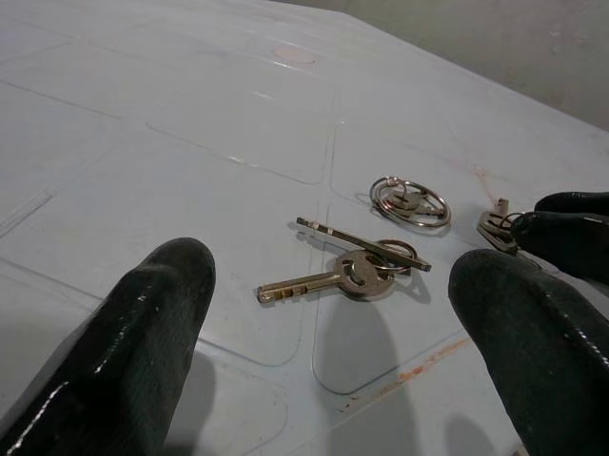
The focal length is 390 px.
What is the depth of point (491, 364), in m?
0.087
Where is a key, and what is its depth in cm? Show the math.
Location: (401, 258)
Endpoints: (297, 218), (429, 270)
Apparent size = sqrt((429 - 297)^2 + (270 - 218)^2) = 142 px
Physical size ≈ 6.1 cm
Distance = focal length * physical size / apparent size = 390 * 6.1 / 142 = 16.8 cm
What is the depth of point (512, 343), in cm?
7.8
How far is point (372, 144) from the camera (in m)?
0.276
